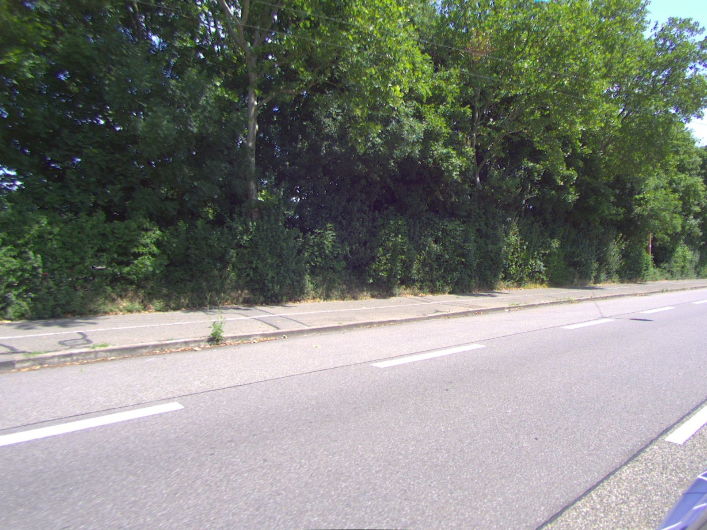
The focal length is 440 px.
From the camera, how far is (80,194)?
34.3 ft

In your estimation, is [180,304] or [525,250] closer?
[180,304]

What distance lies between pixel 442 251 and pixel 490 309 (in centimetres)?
462

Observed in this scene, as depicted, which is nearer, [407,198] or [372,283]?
[372,283]

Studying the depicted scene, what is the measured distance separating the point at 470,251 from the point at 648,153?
13.4 metres

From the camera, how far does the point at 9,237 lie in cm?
936

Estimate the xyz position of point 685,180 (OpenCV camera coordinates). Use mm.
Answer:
(30516, -7445, 39811)

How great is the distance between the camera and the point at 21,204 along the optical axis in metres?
9.72

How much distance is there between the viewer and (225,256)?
12465 mm

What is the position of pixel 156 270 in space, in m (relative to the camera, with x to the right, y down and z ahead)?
(-4.96, 0.13, 11.14)

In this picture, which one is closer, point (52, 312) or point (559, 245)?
point (52, 312)

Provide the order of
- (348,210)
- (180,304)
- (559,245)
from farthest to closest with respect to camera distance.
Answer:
(559,245)
(348,210)
(180,304)

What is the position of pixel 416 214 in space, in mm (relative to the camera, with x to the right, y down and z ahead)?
(2596, -1977, 17758)

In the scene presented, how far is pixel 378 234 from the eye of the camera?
16.0 metres

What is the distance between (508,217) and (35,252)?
745 inches

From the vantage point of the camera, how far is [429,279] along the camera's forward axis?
58.7 feet

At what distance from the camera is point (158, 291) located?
1126cm

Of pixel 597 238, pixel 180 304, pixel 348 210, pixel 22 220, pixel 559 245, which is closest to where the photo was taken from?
pixel 22 220

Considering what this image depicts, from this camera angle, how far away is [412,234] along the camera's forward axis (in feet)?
57.2

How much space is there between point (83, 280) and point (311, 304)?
229 inches

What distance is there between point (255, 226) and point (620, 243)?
27.4 meters

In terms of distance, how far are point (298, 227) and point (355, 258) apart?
2231 millimetres

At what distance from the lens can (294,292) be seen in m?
13.7
